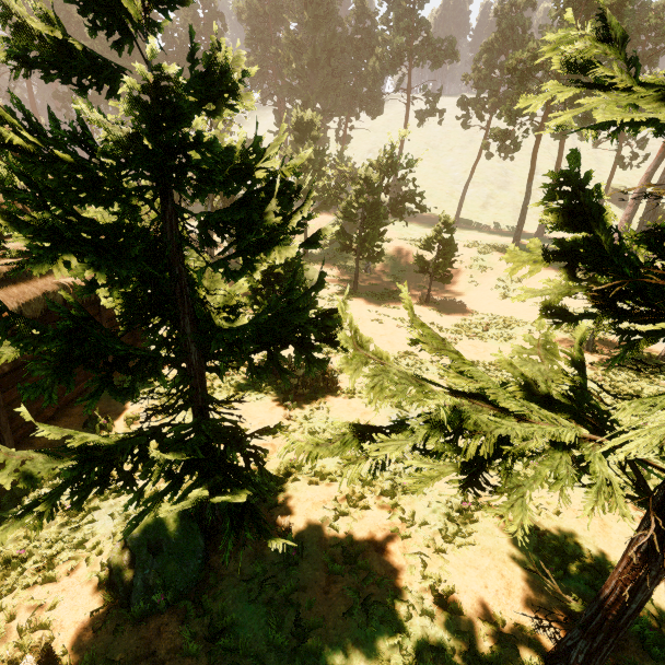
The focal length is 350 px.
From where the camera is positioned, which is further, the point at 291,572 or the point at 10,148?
the point at 291,572

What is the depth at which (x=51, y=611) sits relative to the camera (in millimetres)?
5325

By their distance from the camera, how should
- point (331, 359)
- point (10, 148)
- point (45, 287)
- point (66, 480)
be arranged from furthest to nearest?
point (331, 359)
point (45, 287)
point (66, 480)
point (10, 148)

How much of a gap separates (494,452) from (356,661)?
4091 millimetres

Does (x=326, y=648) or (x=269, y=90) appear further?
(x=269, y=90)

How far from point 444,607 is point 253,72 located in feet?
27.3

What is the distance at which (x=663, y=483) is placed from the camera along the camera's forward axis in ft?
10.5

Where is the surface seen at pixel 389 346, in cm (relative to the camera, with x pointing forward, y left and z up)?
(1727, -284, -68)

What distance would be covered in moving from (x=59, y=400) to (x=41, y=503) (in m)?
6.73

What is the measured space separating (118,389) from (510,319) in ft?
72.1

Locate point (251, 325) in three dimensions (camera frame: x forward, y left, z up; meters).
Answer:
(4.80, 1.12, 0.10)

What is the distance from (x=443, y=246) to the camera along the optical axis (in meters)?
24.3

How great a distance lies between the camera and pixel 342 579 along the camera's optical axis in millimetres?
5842

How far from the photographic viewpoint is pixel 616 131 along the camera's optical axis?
398cm

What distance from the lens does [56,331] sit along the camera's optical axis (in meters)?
3.94

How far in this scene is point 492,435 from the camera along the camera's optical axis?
3.10 meters

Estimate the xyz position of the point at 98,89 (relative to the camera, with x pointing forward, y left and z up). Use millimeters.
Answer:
(3822, 2548, 2655)

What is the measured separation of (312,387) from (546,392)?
28.7 ft

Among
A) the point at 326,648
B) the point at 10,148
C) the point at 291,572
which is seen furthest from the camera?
the point at 291,572

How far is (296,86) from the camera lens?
51170 millimetres

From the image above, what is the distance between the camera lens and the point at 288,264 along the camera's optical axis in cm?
1195

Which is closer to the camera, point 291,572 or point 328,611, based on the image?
point 328,611

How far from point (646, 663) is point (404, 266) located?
31299 mm
